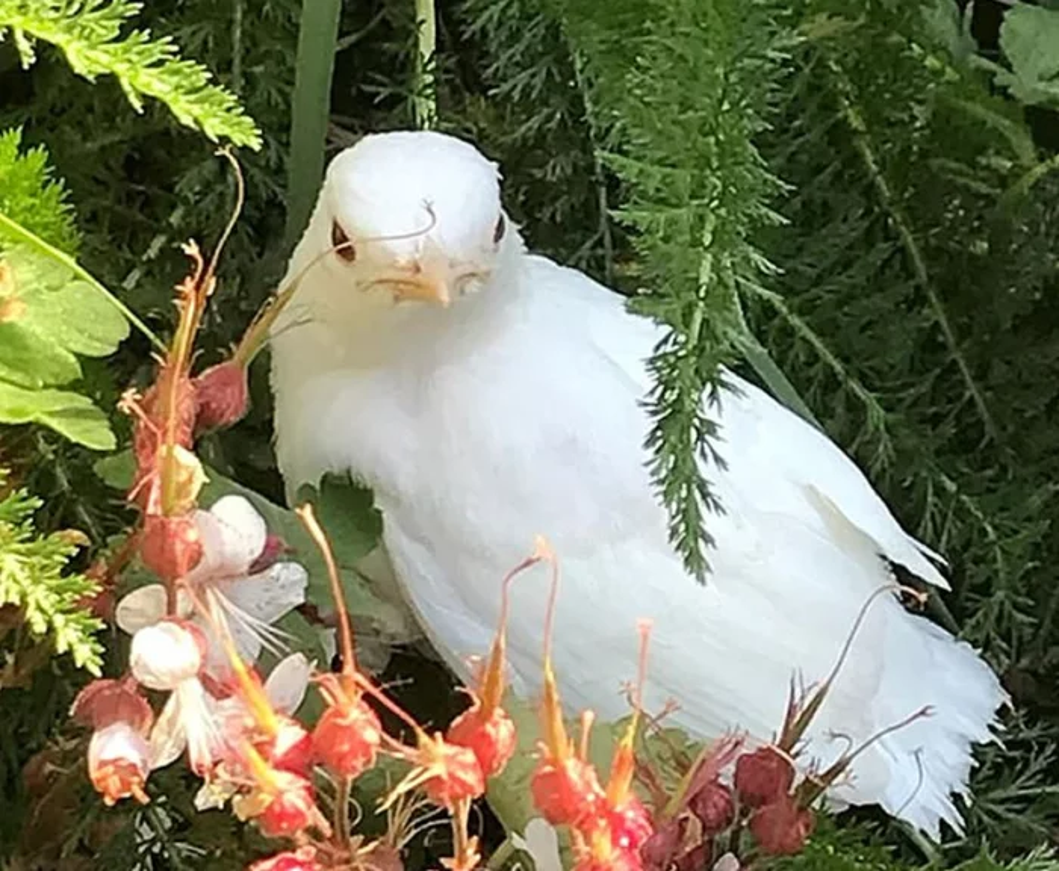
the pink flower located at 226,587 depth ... 36.8 centimeters.
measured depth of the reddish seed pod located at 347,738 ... 33.8 centimeters.
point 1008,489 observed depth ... 48.7 centimeters.
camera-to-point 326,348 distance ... 47.7 centimeters.
